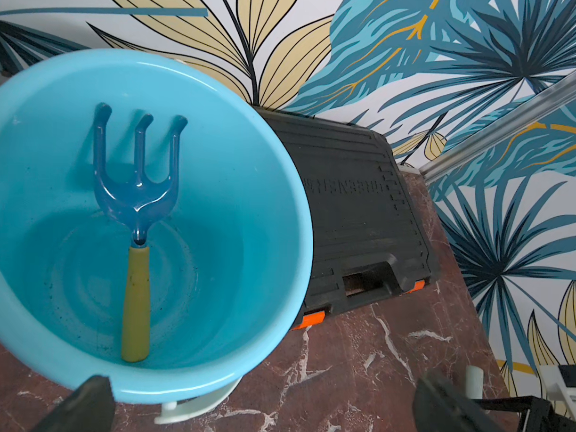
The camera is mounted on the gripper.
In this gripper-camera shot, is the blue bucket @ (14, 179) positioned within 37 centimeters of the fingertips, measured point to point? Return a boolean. true
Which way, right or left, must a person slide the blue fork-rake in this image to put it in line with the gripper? right
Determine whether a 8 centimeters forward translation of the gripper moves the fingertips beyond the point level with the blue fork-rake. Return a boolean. false
